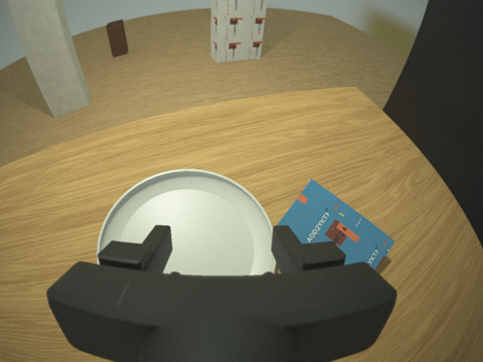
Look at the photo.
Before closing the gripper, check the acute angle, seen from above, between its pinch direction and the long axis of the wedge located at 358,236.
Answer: 43 deg.
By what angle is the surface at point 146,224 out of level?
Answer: 0 deg.
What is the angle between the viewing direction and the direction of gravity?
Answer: 35 deg.
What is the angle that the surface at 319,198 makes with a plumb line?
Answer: 66 deg.
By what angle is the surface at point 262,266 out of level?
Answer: 25 deg.
